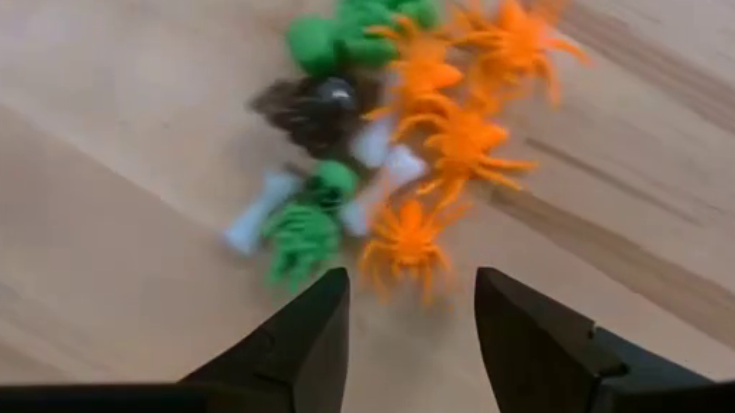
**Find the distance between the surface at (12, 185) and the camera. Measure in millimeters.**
126

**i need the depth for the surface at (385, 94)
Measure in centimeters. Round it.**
11

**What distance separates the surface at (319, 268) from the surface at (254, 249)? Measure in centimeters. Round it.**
2

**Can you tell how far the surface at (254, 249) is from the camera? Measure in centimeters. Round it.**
12

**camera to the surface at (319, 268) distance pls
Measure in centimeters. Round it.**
12

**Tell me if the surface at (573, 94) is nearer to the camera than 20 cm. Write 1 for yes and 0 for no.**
1

